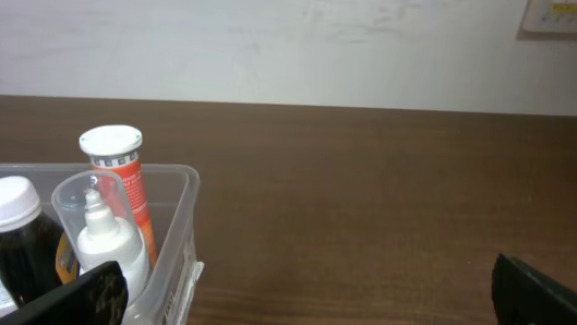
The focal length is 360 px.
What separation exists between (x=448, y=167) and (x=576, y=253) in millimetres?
164

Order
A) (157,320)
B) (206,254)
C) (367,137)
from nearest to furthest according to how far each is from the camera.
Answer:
(157,320)
(206,254)
(367,137)

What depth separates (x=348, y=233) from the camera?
353 millimetres

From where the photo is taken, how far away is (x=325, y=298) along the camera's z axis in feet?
0.951

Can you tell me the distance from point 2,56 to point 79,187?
0.611 m

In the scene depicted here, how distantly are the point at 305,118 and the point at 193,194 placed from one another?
1.170 feet

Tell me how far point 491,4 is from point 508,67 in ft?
0.361

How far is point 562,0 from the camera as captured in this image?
0.497 meters

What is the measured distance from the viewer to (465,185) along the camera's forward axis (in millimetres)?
425

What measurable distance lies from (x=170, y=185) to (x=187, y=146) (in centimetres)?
23.5

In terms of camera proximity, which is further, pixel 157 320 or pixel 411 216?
pixel 411 216

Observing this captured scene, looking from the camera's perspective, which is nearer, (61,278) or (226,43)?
(61,278)

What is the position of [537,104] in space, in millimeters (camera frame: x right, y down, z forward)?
(432, -101, 599)

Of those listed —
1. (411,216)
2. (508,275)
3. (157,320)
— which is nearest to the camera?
(508,275)

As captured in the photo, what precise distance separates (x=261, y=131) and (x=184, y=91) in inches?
7.07

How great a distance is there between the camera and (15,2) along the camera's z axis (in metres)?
0.550

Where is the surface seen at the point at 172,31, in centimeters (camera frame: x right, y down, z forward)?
(-18.5, -21.1, 56.3)

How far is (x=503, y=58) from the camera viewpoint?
0.559 meters

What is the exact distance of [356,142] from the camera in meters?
0.515

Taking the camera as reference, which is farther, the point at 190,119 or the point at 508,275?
the point at 190,119

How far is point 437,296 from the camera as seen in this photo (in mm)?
292

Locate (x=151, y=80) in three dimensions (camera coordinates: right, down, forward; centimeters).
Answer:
(-23.7, -14.3, 60.9)

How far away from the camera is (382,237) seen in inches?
13.81
